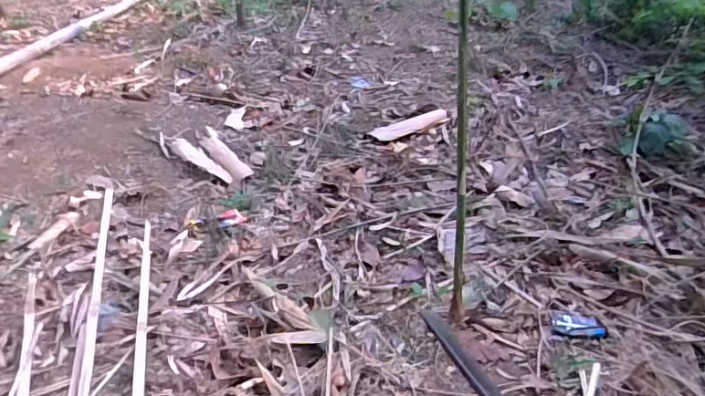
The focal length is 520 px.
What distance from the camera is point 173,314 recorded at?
0.973 metres

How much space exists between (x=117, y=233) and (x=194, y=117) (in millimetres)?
653

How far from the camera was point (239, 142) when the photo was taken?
64.05 inches

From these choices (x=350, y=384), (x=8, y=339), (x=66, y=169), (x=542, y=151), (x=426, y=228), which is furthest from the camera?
(x=542, y=151)

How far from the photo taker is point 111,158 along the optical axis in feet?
4.967

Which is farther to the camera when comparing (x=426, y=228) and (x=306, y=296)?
(x=426, y=228)

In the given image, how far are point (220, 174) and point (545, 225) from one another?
2.845 ft

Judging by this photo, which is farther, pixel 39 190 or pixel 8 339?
pixel 39 190

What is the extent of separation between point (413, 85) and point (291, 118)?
1.940 ft

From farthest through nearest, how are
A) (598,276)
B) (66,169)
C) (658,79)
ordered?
(658,79)
(66,169)
(598,276)

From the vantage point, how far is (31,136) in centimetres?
164.2

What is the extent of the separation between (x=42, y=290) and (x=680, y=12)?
2667 mm

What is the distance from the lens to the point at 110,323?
37.67 inches

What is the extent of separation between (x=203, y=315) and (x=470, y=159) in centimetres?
94.6

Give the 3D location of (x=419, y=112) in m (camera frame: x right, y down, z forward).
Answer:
(0.238, -0.302, 1.859)

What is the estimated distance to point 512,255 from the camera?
3.845 ft

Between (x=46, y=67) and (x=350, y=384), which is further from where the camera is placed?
(x=46, y=67)

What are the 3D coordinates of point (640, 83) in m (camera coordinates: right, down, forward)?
(1.203, -0.479, 2.192)

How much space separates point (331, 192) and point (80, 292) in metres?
0.638

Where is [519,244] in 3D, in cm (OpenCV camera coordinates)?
(38.4, 10.8, 121.0)

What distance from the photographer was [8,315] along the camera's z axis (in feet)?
3.292

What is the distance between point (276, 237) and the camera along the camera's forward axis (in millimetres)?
1219

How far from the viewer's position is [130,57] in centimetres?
240.2
